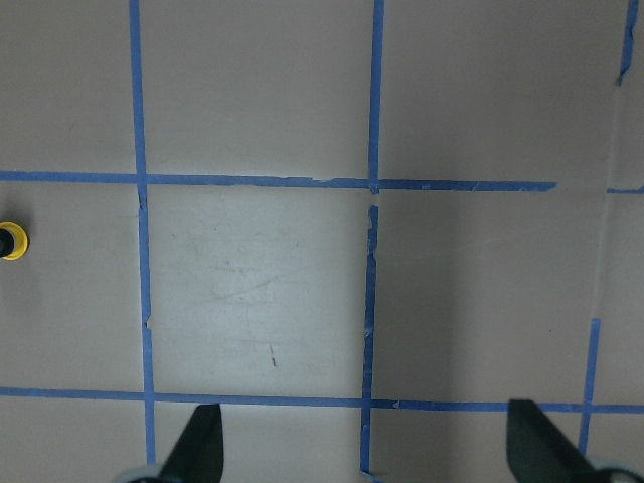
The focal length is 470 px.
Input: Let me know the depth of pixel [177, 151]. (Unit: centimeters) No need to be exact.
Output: Close to 48 centimeters.
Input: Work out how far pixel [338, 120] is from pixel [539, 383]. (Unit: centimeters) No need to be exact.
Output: approx 36 centimeters
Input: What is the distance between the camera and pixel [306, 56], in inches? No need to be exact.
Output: Its depth is about 18 inches.
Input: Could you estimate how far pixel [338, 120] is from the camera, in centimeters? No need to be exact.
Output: I'd estimate 47 centimeters.
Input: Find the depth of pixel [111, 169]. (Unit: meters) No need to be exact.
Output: Roughly 0.48 meters from the viewpoint.
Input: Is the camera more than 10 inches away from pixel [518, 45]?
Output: yep
